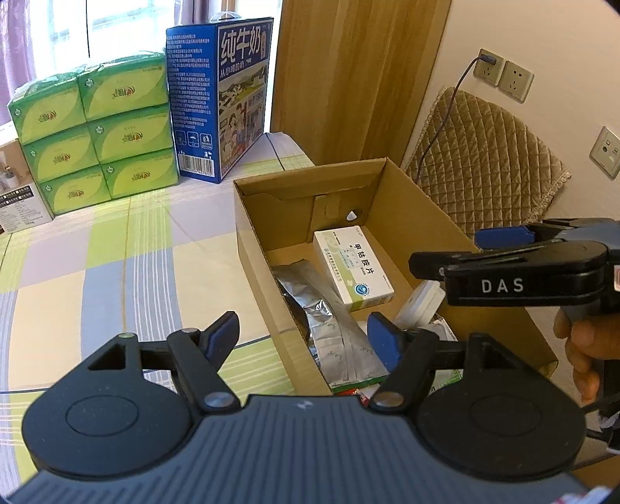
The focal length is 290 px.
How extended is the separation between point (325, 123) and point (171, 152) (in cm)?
40.7

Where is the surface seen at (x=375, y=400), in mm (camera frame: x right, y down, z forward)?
(16, 36, 60)

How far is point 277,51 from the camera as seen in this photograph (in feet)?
1.601

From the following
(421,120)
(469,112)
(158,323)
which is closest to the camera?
(158,323)

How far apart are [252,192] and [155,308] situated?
0.186 meters

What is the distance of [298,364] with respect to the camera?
0.219 m

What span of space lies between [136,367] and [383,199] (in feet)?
1.248

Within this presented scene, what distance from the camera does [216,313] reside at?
0.329 meters

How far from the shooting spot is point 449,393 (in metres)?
0.058

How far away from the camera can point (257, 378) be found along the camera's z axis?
0.939ft

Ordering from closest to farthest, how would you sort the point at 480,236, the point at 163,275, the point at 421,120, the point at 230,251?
the point at 480,236, the point at 163,275, the point at 230,251, the point at 421,120

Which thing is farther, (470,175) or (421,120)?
(421,120)

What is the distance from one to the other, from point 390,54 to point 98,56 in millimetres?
1309

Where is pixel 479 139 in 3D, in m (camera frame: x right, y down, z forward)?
(0.432, -0.274, 0.597)

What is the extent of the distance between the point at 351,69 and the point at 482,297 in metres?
0.655

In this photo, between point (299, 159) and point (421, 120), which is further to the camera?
point (421, 120)

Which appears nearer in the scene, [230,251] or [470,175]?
[230,251]

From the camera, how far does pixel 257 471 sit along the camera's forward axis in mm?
40

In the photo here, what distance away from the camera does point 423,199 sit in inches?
12.98

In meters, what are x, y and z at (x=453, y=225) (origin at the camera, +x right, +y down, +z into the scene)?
(0.165, -0.026, 0.295)

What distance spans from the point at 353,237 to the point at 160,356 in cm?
34.3

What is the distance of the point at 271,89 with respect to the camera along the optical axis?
1.809ft

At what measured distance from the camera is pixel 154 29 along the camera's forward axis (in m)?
0.932
